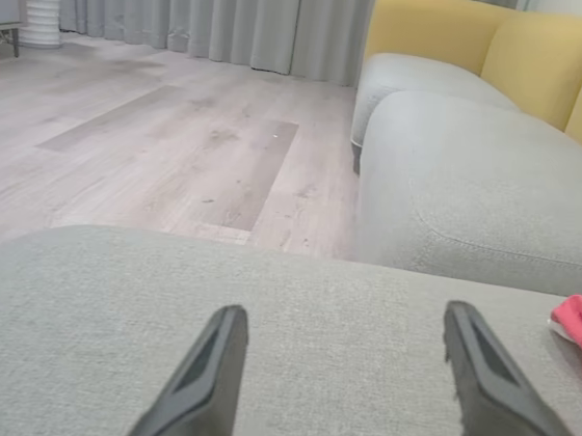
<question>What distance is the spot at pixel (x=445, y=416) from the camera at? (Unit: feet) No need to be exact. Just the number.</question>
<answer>1</answer>
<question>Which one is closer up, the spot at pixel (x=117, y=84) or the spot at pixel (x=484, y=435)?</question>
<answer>spot at pixel (x=484, y=435)</answer>
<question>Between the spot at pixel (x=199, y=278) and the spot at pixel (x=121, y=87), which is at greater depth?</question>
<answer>spot at pixel (x=121, y=87)</answer>
